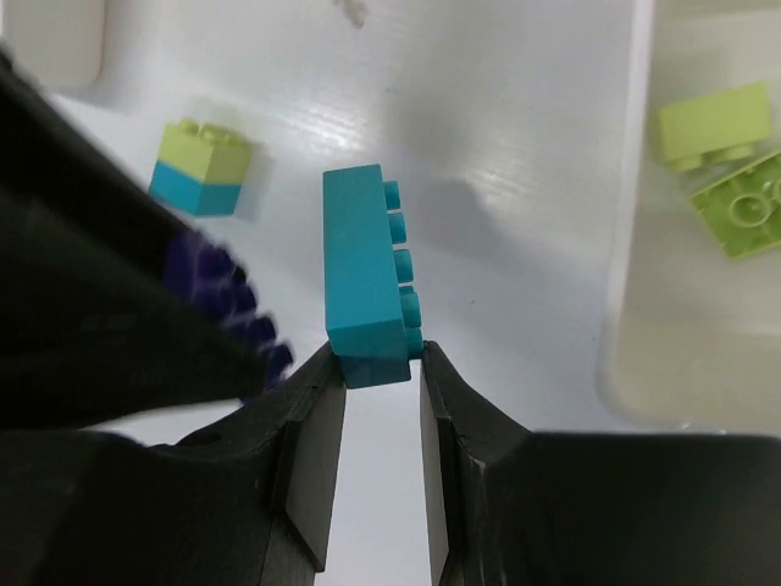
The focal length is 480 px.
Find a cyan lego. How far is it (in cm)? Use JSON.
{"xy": [372, 316], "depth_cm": 11.7}
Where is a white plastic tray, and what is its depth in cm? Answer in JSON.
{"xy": [692, 336], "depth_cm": 20.7}
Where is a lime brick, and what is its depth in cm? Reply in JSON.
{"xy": [210, 153], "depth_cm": 23.4}
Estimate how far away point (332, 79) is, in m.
0.24
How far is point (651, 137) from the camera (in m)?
0.20
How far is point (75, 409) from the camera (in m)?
0.11
